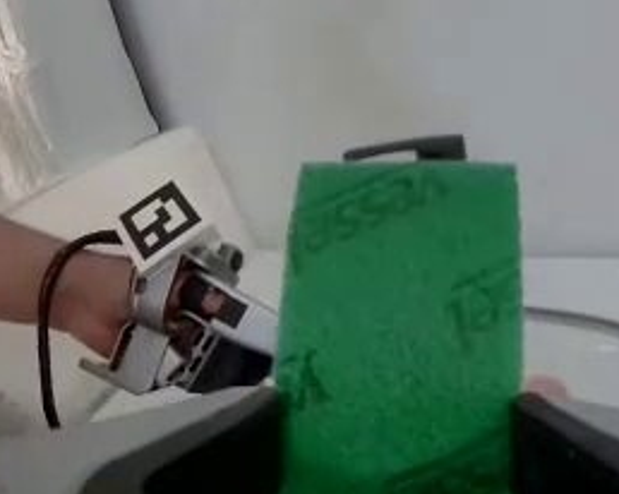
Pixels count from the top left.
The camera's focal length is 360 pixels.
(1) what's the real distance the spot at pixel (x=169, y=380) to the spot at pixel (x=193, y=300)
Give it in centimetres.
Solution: Approximately 6.2 cm.
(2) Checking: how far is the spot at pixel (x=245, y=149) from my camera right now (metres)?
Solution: Approximately 0.537 m.
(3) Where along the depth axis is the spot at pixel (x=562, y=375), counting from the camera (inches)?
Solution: Approximately 9.4 in.
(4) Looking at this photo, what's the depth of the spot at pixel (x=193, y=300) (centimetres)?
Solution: Approximately 26.5 cm.
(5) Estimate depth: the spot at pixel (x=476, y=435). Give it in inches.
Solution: Approximately 3.6 in.
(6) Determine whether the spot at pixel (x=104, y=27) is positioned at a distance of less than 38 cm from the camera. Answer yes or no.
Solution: No.
